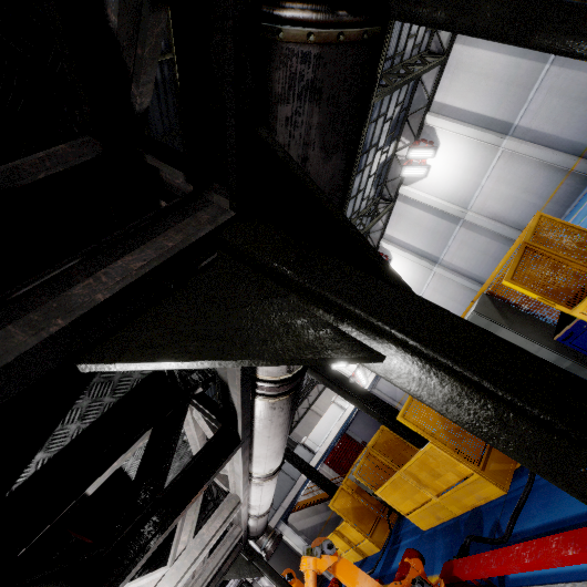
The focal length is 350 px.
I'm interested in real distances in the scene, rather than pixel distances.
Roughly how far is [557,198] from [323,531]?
2903 cm

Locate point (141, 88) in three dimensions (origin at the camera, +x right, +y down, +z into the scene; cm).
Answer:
(-48, -64, 113)

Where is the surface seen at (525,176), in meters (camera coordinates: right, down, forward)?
(11.14, -5.57, 18.32)

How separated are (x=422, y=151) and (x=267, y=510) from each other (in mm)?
19421

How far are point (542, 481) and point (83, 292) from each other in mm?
7378

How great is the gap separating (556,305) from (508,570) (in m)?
3.15

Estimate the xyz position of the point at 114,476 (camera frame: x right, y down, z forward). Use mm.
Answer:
(-1543, 1583, 2865)

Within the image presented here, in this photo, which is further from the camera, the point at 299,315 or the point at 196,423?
the point at 196,423

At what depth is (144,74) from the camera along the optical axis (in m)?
1.09

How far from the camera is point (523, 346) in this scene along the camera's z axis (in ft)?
20.7

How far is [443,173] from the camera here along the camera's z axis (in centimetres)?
2036

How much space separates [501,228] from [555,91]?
6336 mm

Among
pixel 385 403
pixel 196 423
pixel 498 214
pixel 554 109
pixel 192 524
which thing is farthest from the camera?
pixel 498 214

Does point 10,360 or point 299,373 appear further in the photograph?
point 299,373

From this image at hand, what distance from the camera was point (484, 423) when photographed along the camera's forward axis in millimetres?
894

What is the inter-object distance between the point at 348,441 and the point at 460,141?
27.8 m

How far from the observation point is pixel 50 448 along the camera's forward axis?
6.75 ft

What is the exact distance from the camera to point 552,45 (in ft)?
12.8

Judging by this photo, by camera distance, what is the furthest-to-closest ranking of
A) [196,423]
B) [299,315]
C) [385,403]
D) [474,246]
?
[474,246] > [385,403] > [196,423] > [299,315]

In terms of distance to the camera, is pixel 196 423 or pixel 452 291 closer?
pixel 196 423

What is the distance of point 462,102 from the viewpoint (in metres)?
18.1

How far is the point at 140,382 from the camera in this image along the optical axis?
2.53 m

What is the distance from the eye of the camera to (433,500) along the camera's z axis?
8375mm
